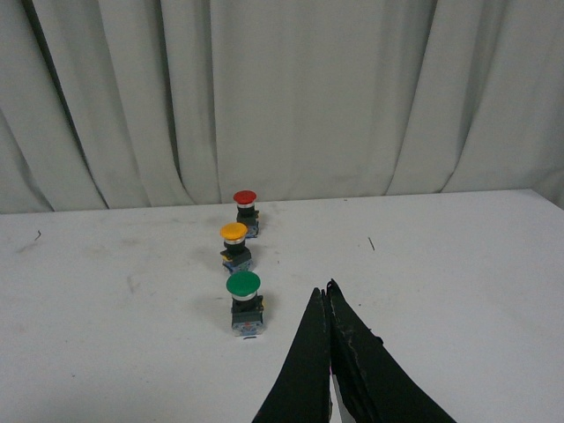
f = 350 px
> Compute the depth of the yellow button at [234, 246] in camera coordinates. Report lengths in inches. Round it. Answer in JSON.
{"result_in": 19}
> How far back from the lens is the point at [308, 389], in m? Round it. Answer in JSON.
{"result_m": 0.06}
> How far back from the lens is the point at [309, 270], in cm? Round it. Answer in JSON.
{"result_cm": 53}
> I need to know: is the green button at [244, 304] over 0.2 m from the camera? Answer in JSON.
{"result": true}
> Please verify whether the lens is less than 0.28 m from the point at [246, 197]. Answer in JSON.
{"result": false}
